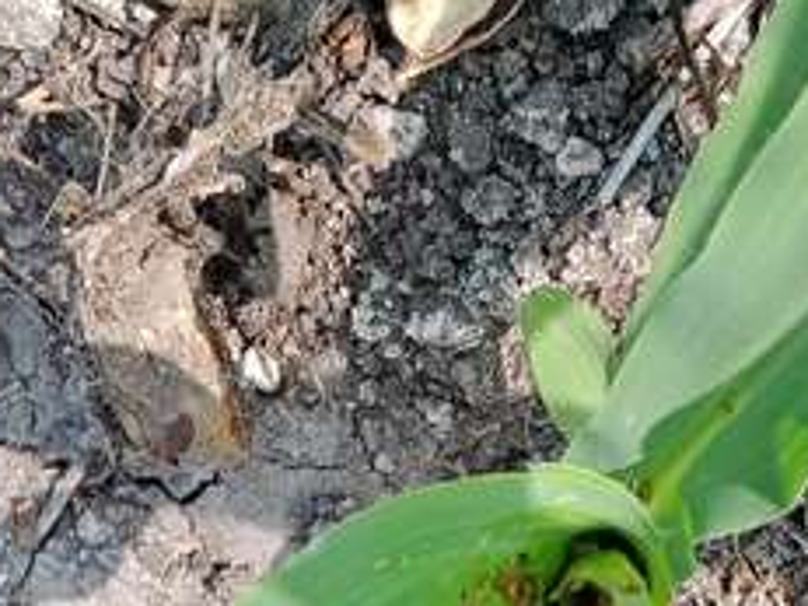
The dried leaf fragment at pixel (155, 341) — real length, in cm?
Answer:
5.5 cm
Estimate the distance from the camera to the dried leaf fragment at pixel (155, 341). Give it in cm.
Answer:
52.9 cm
